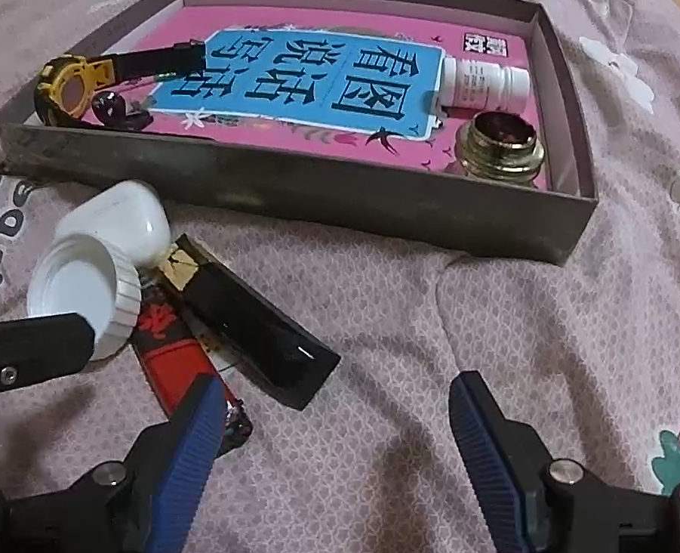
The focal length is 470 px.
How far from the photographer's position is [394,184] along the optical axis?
16.4 cm

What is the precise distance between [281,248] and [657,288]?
0.544 ft

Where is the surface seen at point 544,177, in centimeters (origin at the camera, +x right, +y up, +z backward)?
(9.5, 4.5, -19.8)

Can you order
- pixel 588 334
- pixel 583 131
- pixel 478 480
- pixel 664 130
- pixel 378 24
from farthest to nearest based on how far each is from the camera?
1. pixel 378 24
2. pixel 664 130
3. pixel 583 131
4. pixel 588 334
5. pixel 478 480

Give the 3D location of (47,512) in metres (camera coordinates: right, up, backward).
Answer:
(-0.053, -0.044, -0.064)

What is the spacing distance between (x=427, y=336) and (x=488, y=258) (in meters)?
0.041

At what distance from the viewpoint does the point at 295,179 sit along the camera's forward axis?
0.569 feet

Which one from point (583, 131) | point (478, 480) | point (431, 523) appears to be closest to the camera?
point (478, 480)

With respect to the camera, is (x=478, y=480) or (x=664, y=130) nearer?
(x=478, y=480)

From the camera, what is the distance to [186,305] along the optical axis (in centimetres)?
17.2

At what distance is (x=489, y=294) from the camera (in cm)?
16.8

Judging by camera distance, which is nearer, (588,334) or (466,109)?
(588,334)

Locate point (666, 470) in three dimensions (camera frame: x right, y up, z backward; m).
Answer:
(0.116, -0.070, -0.125)

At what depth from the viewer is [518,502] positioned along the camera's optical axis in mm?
71

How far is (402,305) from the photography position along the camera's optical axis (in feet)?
0.563

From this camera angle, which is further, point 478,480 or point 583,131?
point 583,131

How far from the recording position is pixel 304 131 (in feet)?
0.727

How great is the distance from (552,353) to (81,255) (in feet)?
0.611

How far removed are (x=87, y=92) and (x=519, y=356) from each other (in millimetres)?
273

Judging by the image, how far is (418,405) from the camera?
0.151m

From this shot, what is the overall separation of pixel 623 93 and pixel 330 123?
19.5 cm

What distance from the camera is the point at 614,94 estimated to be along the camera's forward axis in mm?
244

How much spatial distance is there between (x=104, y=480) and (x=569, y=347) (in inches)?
5.76
